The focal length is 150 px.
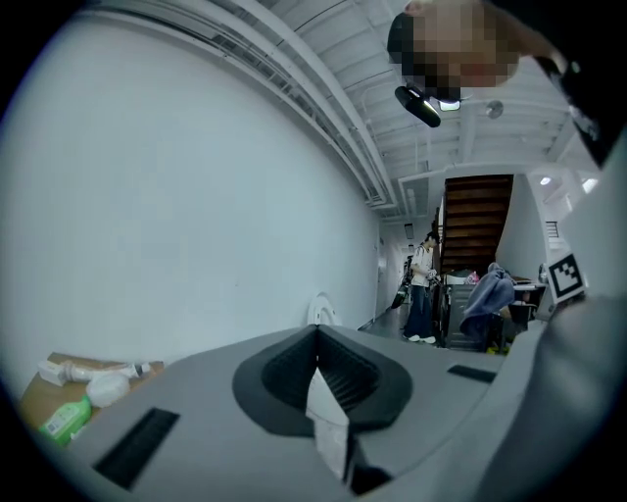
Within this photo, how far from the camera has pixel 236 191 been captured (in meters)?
0.76

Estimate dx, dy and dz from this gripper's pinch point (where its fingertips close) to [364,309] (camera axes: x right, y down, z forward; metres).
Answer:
(0.860, 0.887, 2.141)

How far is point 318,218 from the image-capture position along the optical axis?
1348mm

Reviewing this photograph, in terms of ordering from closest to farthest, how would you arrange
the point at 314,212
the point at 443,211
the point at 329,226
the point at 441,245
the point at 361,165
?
the point at 314,212 < the point at 329,226 < the point at 361,165 < the point at 443,211 < the point at 441,245

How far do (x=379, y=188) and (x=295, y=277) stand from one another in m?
1.86

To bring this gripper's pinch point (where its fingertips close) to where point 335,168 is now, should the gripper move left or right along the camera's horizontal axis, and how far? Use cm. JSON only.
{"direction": "right", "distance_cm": 28.2}

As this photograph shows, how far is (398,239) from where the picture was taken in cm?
416.3

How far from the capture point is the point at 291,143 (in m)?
1.09

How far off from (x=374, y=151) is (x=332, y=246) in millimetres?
1152

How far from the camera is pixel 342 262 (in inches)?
65.87

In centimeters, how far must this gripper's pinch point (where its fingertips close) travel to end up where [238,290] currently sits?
78.1

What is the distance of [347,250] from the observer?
1.78 meters

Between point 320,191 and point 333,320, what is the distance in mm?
1209

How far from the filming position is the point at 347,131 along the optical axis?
46.14 inches

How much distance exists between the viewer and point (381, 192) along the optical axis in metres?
2.11

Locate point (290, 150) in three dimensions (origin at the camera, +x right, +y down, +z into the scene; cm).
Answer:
(-17.6, -84.1, 107.9)

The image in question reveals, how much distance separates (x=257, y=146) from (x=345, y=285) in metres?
1.61

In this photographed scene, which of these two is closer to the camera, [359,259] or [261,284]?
[261,284]

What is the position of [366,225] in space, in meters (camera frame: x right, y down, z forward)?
(0.936, -0.457, 2.404)

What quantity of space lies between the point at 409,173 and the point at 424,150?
0.50 m

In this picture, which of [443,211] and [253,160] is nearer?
[253,160]

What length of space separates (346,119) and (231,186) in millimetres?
1261

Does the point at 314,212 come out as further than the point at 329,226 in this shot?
No

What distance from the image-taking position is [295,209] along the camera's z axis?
1.12m

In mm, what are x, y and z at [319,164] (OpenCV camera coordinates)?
(84, -909, 1400)

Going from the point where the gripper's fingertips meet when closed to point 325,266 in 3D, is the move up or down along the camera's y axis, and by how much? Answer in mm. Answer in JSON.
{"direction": "down", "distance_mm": 85}

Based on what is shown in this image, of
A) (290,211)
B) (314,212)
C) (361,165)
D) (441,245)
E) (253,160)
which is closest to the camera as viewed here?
(253,160)
